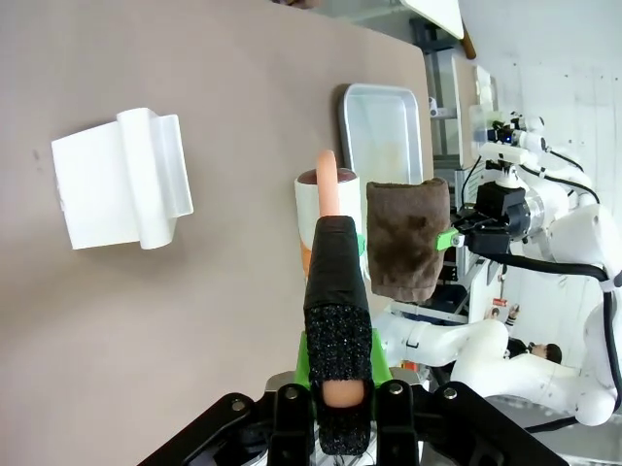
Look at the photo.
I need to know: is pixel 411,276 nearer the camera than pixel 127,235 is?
No.

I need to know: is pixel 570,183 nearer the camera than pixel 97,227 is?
No.

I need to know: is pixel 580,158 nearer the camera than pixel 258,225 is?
No.

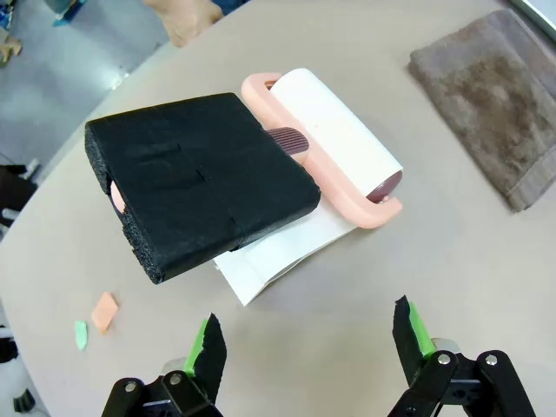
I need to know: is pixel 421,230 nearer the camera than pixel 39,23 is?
Yes.

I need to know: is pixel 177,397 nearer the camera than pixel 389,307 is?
Yes.

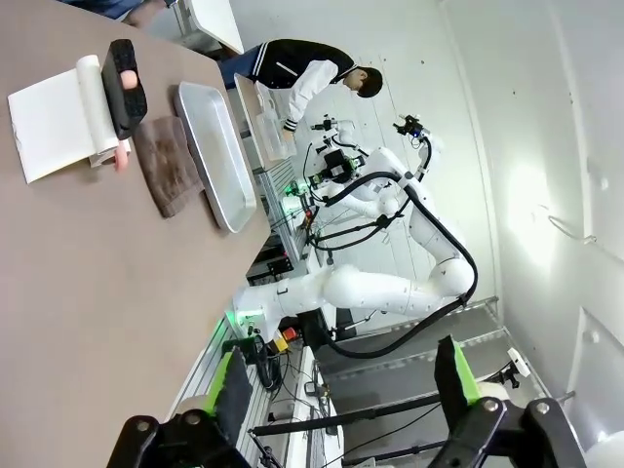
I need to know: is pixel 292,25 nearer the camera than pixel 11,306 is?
No.

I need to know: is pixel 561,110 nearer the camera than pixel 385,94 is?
Yes.

